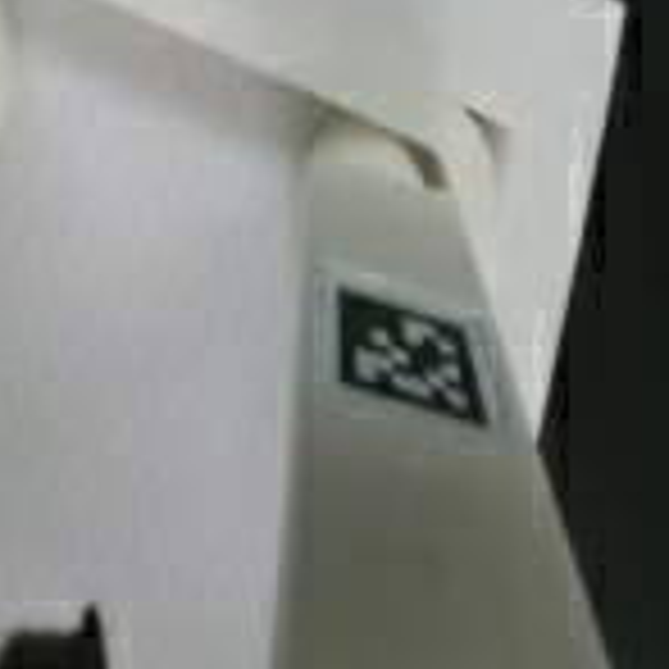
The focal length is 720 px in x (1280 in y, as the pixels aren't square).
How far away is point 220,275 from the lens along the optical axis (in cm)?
19.1

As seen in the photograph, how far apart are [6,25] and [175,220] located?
0.046 meters

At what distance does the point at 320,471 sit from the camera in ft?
0.266

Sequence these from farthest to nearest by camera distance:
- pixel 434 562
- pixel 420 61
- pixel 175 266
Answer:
pixel 175 266
pixel 420 61
pixel 434 562

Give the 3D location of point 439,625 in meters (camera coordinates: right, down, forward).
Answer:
(0.010, 0.015, 0.068)

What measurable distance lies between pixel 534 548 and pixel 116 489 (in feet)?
0.485

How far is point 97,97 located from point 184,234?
0.028 m

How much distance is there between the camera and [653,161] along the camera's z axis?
193 mm

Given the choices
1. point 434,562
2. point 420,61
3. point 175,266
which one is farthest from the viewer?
point 175,266

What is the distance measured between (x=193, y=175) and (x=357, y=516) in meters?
0.120

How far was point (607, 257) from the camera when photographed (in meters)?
0.198

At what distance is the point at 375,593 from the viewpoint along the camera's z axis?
0.069 meters

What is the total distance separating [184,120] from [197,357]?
0.036 m

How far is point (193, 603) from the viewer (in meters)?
0.210

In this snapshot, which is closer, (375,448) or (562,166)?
(375,448)

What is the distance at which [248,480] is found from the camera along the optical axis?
20.3 cm

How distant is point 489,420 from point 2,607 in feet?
0.534

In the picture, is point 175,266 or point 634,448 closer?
point 175,266

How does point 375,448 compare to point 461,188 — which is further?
point 461,188

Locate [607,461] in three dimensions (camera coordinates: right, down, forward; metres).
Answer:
(0.081, 0.021, 0.211)

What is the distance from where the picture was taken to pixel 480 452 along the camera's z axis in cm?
9.0

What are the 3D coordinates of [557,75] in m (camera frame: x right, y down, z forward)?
(0.050, -0.033, 0.159)

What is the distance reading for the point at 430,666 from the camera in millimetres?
65
